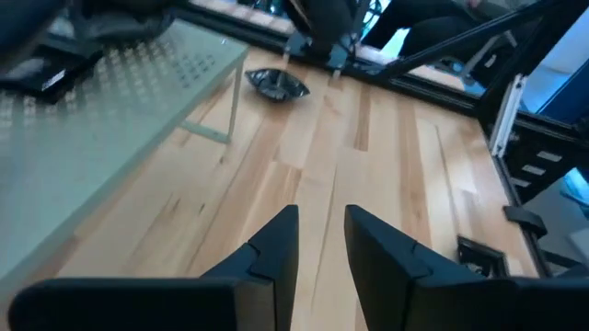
How far in front of the tool tip does the glossy black plate @ [274, 83] sit along the approach axis, ignoring sideways offset?
41.8 cm.

Operator question: how far should I jog the arm left/right and up/down to center on the glossy black plate @ [274, 83]?
Left 4.8 cm, then up 2.0 cm.

